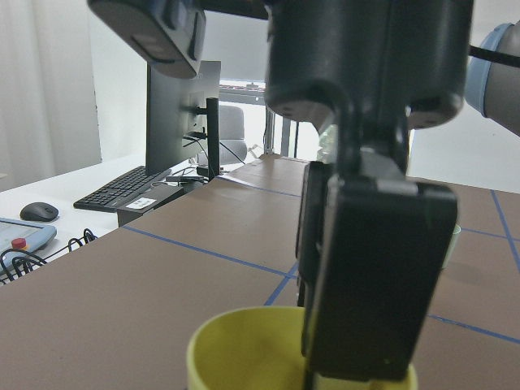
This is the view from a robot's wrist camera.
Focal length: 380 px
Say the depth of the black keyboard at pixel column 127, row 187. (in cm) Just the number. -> 120.5
